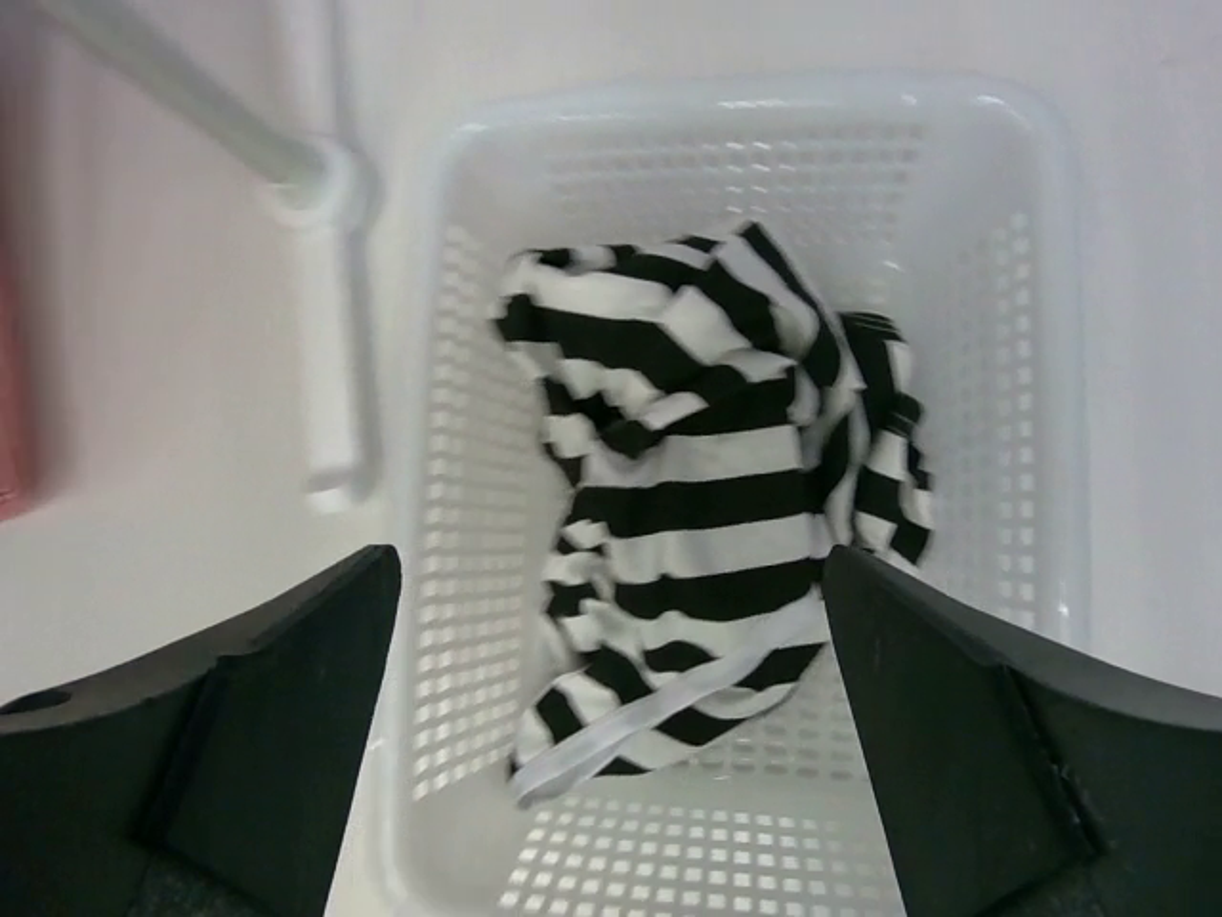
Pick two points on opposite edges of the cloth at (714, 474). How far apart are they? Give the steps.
True size ~ 23.0 cm
Edge pixels: (706, 233), (723, 735)
Size in pixels = sqrt((723 - 706)**2 + (735 - 233)**2) = 502 px
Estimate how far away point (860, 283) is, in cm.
38.5
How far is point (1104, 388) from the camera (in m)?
0.367
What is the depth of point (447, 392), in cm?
32.9
